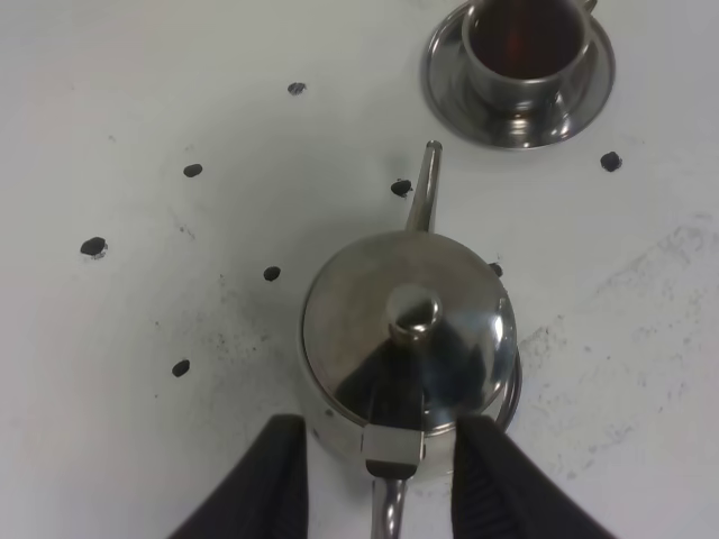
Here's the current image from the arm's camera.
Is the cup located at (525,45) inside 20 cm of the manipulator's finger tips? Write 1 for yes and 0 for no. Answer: 0
